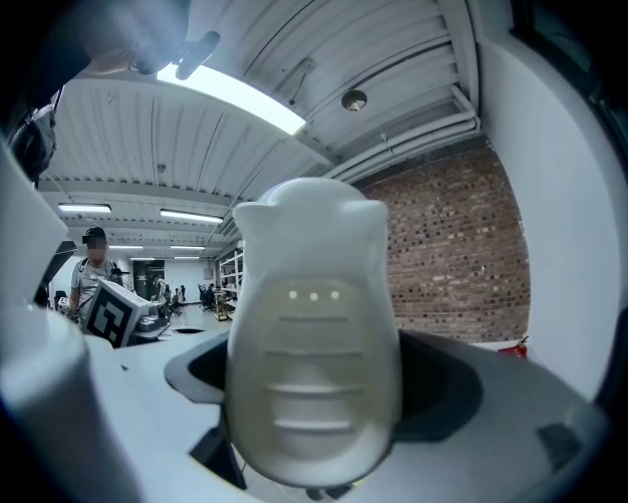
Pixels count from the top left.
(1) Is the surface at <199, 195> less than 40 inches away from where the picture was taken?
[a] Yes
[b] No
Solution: b
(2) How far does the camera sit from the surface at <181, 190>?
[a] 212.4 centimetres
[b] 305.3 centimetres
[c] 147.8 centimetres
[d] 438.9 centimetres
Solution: a
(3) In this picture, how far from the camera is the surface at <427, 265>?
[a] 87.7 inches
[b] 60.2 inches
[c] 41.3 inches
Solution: b
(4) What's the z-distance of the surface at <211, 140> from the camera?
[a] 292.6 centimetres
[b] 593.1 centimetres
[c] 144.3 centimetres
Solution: c
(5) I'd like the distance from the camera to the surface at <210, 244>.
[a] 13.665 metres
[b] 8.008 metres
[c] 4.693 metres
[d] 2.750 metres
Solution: c
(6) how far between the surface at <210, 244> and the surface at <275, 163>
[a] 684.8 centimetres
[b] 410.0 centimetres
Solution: b
